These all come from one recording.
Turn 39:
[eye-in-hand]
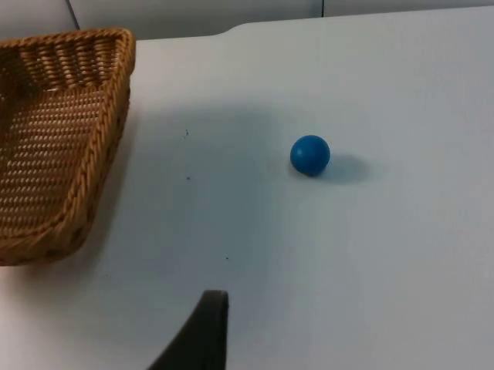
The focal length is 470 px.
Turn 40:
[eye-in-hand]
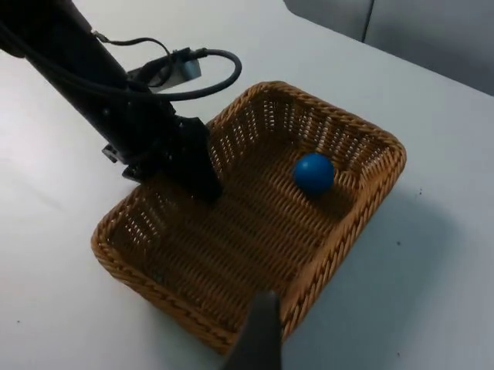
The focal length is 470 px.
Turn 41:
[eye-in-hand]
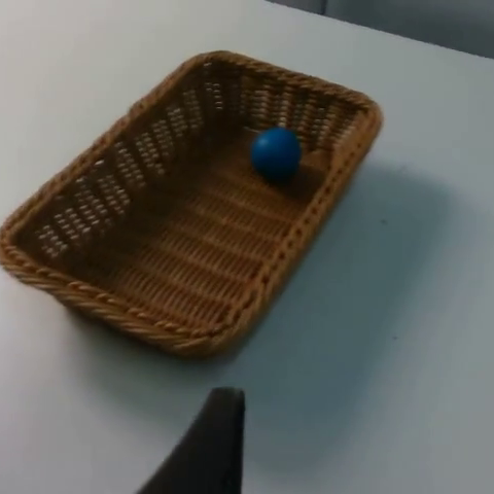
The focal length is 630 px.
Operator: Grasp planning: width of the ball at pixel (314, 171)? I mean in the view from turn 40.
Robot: 0.044 meters
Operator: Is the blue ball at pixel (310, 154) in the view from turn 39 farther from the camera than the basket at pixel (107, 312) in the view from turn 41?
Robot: Yes
